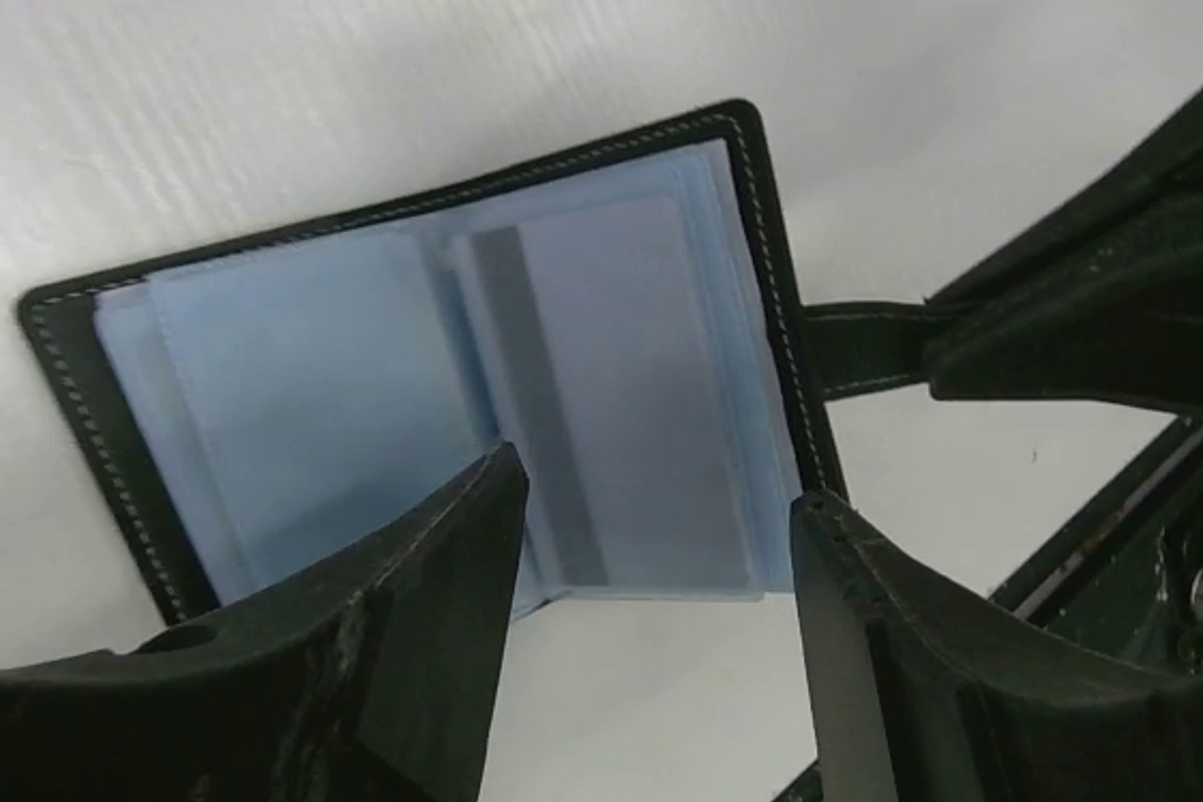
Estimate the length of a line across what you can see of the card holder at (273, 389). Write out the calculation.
Actual span ≈ 13.5 cm
Opposite edges: (118, 519), (799, 334)
Apparent span = √((799 - 118)² + (519 - 334)²) = 706 px
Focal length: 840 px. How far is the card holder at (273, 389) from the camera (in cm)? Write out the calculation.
Distance = focal length · actual span / apparent span = 840 · 13.5 / 706 = 16.1 cm
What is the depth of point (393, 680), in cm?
8.8
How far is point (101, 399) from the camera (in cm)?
15.4
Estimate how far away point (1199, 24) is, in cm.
34.1
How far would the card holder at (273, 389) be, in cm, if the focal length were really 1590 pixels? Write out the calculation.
Distance = focal length · actual span / apparent span = 1590 · 13.5 / 706 = 30.4 cm
